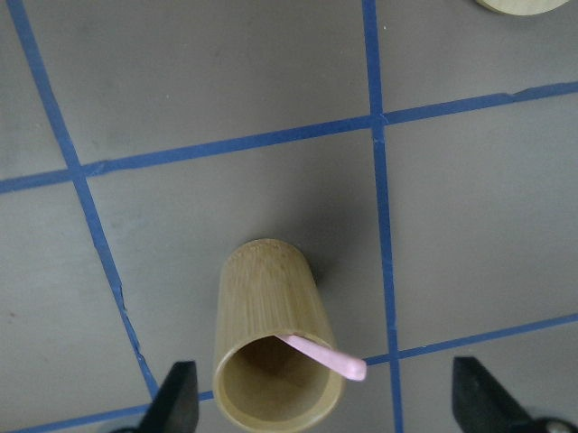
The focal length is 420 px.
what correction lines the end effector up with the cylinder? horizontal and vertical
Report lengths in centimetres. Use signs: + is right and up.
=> [-2.8, -7.8]
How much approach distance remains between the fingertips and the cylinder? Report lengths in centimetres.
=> 13.5
